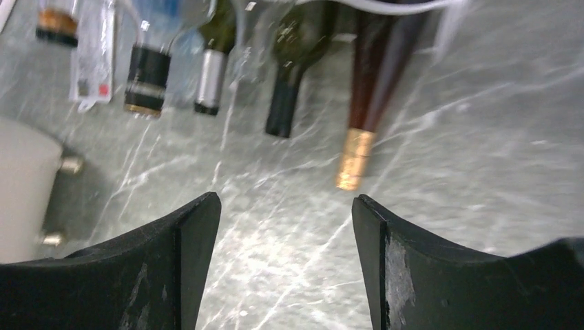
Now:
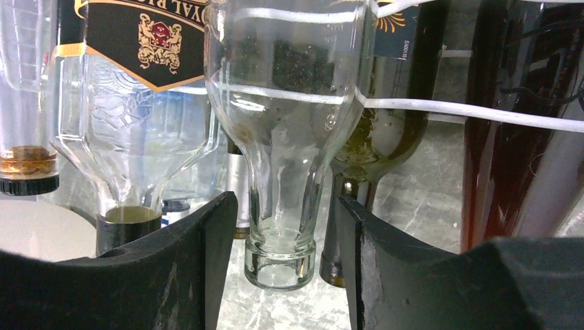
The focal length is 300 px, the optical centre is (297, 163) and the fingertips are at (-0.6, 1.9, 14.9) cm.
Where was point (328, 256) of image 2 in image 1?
[272, 117]
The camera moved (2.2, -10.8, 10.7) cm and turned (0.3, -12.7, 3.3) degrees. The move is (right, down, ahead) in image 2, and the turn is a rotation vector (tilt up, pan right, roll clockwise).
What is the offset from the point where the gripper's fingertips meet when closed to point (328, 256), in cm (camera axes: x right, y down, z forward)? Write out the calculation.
In image 1: (272, 117)
Lens distortion: small
With the camera's turn undone = (272, 117) rotated by (-0.3, 12.7, -3.3) degrees = (336, 118)
Shift in y = 118 - 256 = -138 px
Pixels from centre = 118 - 163 = -45 px
Depth = (focal length · move down - pixels from centre · move ahead) / shift = (300 · (-10.8) - (-45) · 10.7) / (-138) = (-3240 - (-481.5)) / (-138) = -2758.5 / (-138) = 20.0 cm
Right of the camera = (x - centre x) · depth / focal length = (328 - 297) · 20.0 / 300 = 2.1 cm
Down from the camera = (y - centre y) · depth / focal length = (256 - 163) · 20.0 / 300 = 6.2 cm
Offset = (right, down, depth) - fingertips = (2.1, 6.2, 20.0) - (-0.6, 1.9, 14.9) = (2.7, 4.3, 5.1) cm
Would the fingertips close on that exact spot? no
